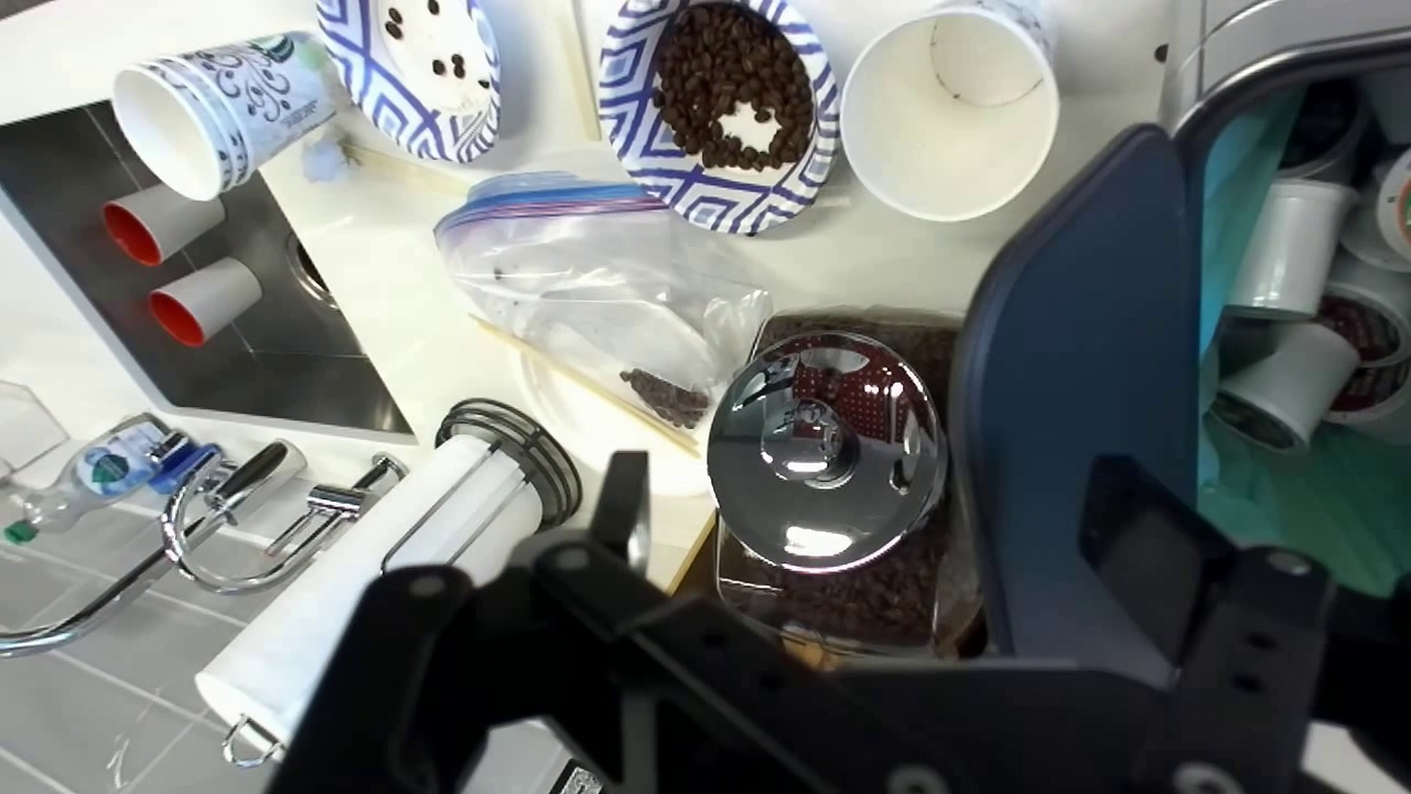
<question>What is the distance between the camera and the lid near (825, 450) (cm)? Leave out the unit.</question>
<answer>40.9</answer>
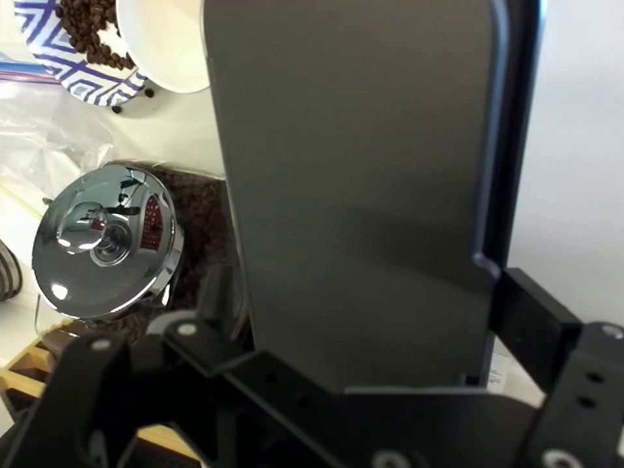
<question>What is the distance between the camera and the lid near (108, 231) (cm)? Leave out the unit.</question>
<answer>36.4</answer>
